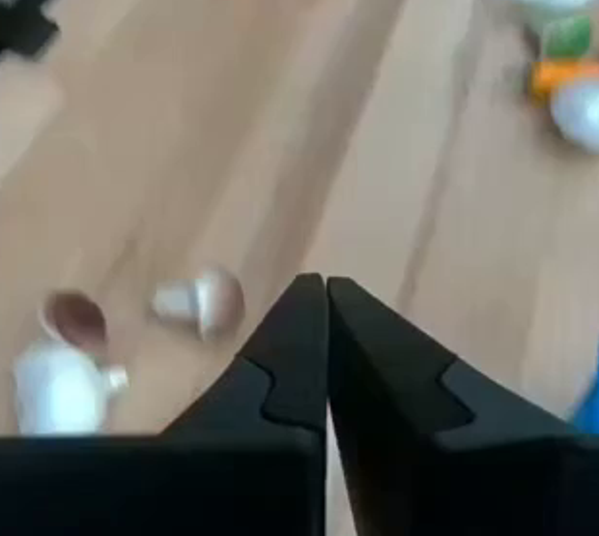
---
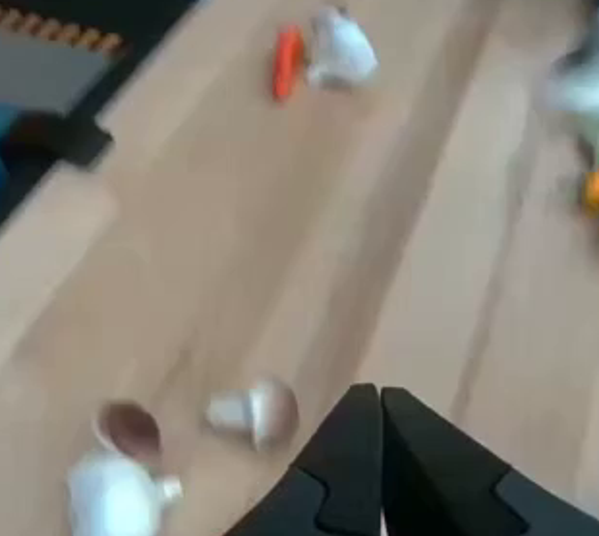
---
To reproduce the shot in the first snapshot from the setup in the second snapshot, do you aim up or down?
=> Down
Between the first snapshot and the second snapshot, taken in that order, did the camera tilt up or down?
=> Up
